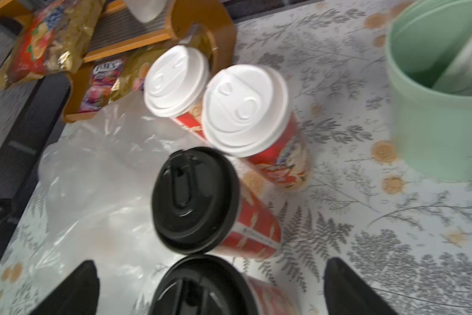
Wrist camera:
- sideways offset the bagged cup @ 178,73 vs gripper
(Unit: cm)
- Maybe 3.7 cm to the left.
- I need the approach-axis distance from the fingertips to the bagged cup @ 178,73. (Unit: cm)
- Looks like 24.3 cm.
